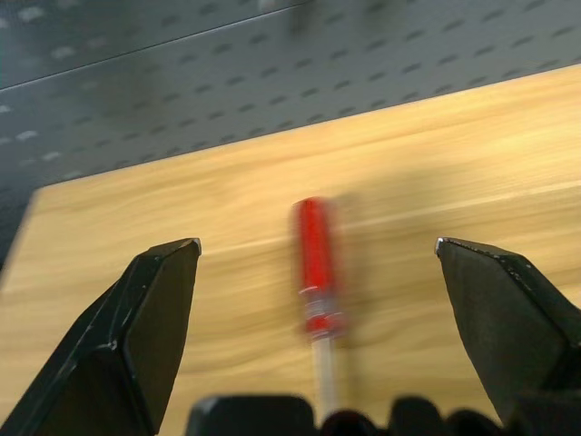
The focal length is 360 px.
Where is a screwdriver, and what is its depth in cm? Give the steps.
Location: (320, 286)
Endpoints: (306, 309), (337, 305)
Size in the image = sqrt((337 - 306)^2 + (309 - 305)^2) = 31 px
Physical size: about 1.8 cm
Distance = focal length * physical size / size in the image = 360 * 1.8 / 31 = 20.9 cm
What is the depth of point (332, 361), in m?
0.19
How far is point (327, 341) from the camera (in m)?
0.20
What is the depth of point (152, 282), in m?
0.07
